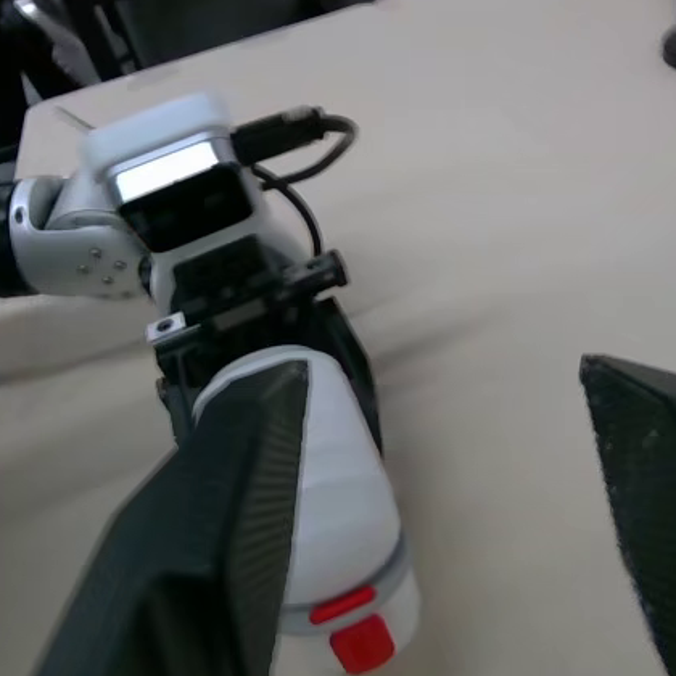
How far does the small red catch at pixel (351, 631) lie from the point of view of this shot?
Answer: Somewhere near 16.6 centimetres.
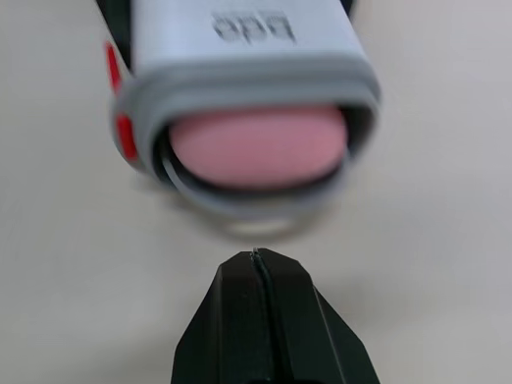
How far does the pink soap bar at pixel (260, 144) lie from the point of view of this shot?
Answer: Somewhere near 8.9 centimetres.
